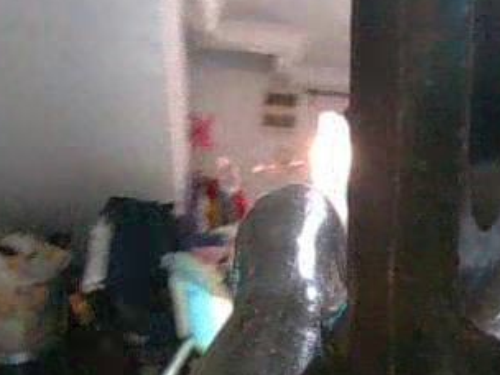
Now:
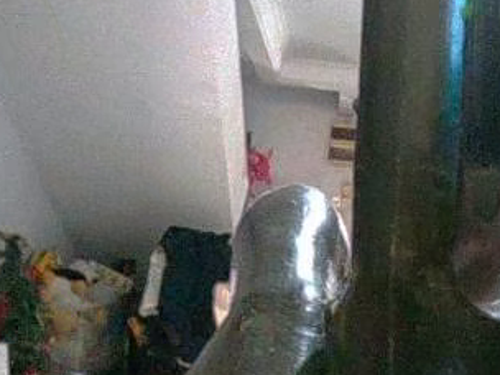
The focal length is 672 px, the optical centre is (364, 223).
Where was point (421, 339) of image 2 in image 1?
on the gripper
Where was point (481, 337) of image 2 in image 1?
on the gripper
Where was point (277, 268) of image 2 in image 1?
on the gripper
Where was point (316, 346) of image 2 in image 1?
on the gripper
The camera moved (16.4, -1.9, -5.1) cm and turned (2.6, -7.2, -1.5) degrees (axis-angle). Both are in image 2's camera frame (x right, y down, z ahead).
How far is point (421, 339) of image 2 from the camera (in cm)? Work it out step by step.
Same point in image 1: it moves with the camera, so can't triangulate
Depth ≈ 5.9 cm
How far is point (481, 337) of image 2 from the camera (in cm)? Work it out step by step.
Same point in image 1: it moves with the camera, so can't triangulate
Depth ≈ 5.9 cm
